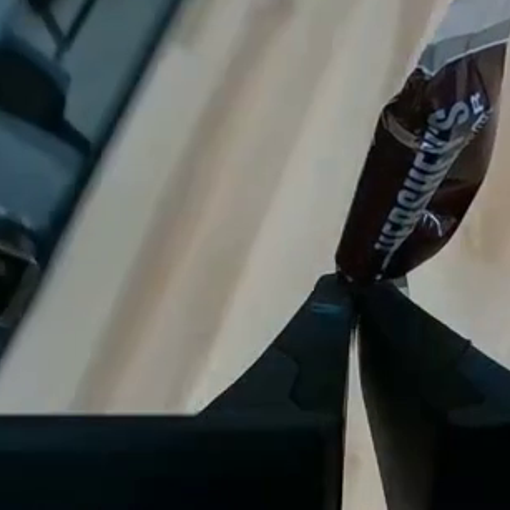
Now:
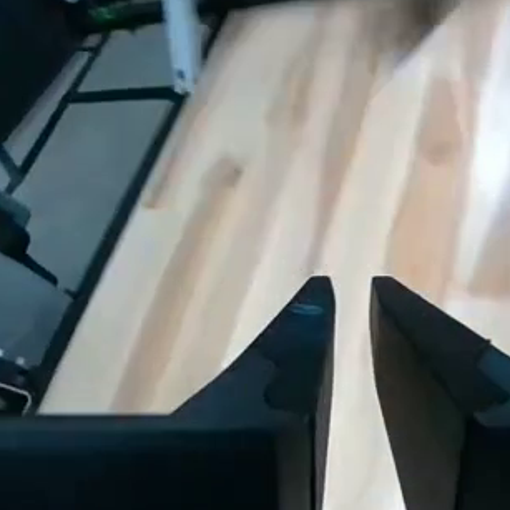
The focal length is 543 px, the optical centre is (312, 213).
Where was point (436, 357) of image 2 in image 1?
on the gripper
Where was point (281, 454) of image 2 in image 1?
on the gripper
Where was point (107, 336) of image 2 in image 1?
[123, 197]
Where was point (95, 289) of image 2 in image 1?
[112, 142]
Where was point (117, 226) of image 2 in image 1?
[140, 68]
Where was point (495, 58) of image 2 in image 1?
out of view
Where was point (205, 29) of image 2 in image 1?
out of view
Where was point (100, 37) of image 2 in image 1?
out of view
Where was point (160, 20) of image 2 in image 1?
out of view
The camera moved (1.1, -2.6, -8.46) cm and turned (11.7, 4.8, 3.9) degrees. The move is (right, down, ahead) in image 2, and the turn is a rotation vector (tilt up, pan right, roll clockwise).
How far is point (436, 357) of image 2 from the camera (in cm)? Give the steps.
Match in image 1: it moves with the camera, so can't triangulate
Depth ~ 7.2 cm
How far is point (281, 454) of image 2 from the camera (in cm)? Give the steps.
Match in image 1: it moves with the camera, so can't triangulate
Depth ~ 3.4 cm
